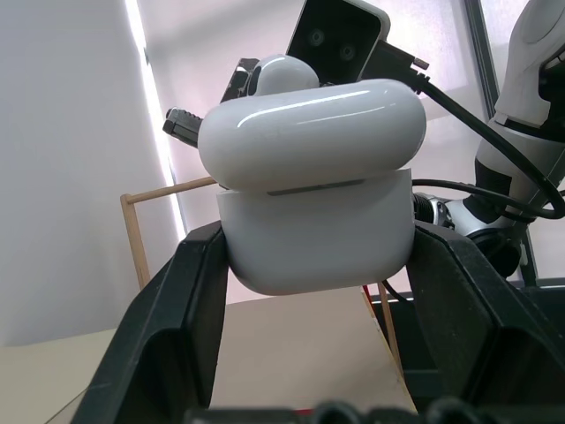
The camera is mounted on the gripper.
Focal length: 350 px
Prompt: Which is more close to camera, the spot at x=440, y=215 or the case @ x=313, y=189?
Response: case @ x=313, y=189

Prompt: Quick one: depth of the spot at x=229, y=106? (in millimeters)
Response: 75

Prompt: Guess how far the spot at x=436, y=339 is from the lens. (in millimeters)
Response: 77

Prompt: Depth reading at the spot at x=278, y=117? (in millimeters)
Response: 73

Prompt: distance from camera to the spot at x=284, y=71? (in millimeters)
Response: 106

